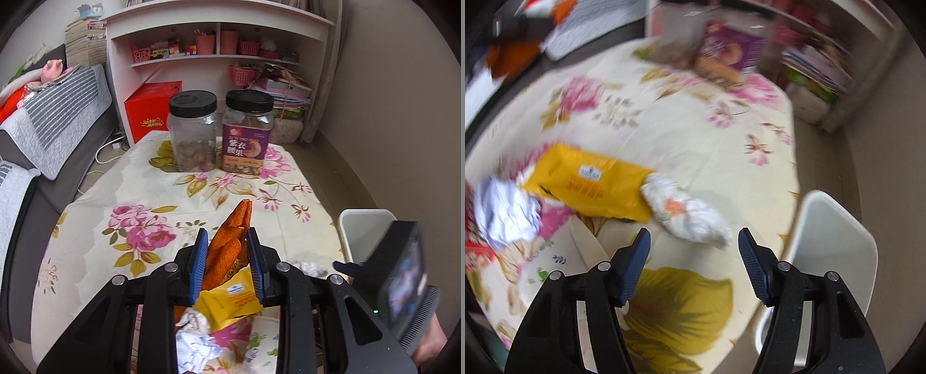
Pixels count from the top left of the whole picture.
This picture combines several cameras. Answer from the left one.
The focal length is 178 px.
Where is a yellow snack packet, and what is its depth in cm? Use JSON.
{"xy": [231, 299], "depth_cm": 19.5}
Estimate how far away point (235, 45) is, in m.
0.74
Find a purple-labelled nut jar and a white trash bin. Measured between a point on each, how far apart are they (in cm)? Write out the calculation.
Purple-labelled nut jar: at (248, 135), depth: about 32.1 cm
White trash bin: at (363, 227), depth: about 37.2 cm
Gap in the image plane: about 39.1 cm
Depth gap = 37.2 - 32.1 = 5.1 cm
Total distance = sqrt(gap in the image plane^2 + depth gap^2) = sqrt(39.1^2 + 5.1^2) = 39.4 cm
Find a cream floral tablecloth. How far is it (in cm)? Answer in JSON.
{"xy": [161, 190], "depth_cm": 35.4}
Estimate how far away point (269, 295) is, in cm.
6.3
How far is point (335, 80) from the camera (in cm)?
69.5
